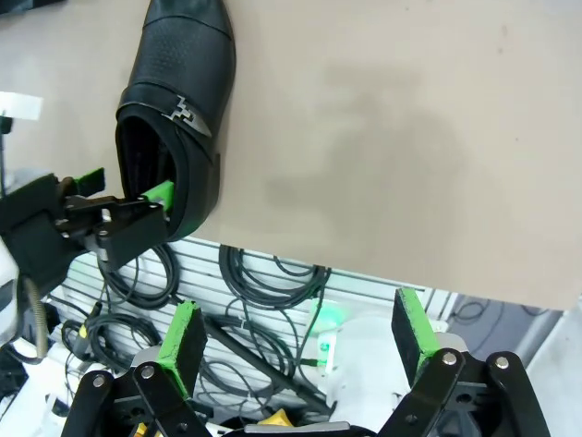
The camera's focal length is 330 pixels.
Q1. Of pixel (73, 323) and pixel (219, 89), which lies nearer to the camera?
A1. Closer: pixel (219, 89)

Q2. I want the one farther from the camera, pixel (309, 267) or pixel (320, 51).
A2. pixel (309, 267)

Q3. distance camera pixel (52, 142)
Give it in cm. Roughly is fine.
A3. Approximately 37 cm.

